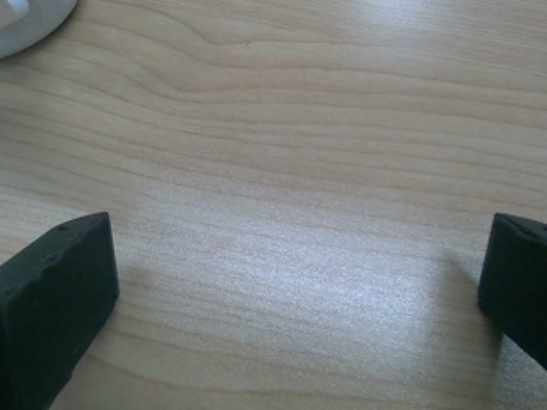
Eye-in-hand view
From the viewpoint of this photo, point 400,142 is 0.121 m away.
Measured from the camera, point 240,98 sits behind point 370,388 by 0.038 m.
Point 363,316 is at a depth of 0.097 m.
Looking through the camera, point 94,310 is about 0.074 m away.
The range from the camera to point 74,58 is 0.134 m.
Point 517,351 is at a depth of 0.094 m.
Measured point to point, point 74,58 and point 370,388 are 0.145 m apart.
